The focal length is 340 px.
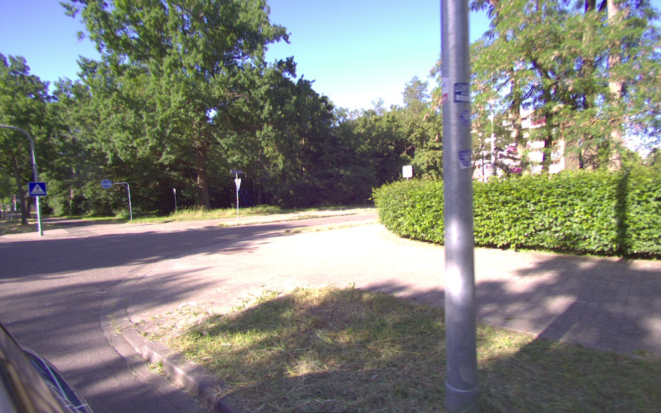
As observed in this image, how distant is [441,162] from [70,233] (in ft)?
128

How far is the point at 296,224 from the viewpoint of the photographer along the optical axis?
20.0m

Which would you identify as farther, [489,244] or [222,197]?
[222,197]

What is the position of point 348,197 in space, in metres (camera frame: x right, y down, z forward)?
(2.40, -0.84, 35.77)

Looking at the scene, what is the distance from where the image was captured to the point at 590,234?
5966 mm

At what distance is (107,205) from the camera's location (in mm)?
38874

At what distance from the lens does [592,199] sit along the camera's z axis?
19.1 feet

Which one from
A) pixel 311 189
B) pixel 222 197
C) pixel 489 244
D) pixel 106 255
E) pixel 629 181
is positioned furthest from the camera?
pixel 222 197

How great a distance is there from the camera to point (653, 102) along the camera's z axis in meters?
9.37

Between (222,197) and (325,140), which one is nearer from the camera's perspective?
(325,140)

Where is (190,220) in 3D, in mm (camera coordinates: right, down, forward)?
(-9599, 1044, 24474)

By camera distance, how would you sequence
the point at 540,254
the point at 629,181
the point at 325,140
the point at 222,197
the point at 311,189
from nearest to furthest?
1. the point at 629,181
2. the point at 540,254
3. the point at 311,189
4. the point at 325,140
5. the point at 222,197

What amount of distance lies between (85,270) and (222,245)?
4390 millimetres

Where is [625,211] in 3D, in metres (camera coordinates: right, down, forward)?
(4.81, 0.09, 5.51)

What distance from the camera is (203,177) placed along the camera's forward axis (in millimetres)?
33728

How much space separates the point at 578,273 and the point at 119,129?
80.1ft

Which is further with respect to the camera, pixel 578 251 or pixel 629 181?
pixel 578 251

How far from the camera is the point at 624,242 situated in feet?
18.7

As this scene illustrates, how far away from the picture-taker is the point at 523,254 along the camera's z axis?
21.3ft

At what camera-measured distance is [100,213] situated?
39141 mm

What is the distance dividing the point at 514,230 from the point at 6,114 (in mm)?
32249

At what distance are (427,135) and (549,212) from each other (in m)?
41.5

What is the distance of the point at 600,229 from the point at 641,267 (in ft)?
2.77
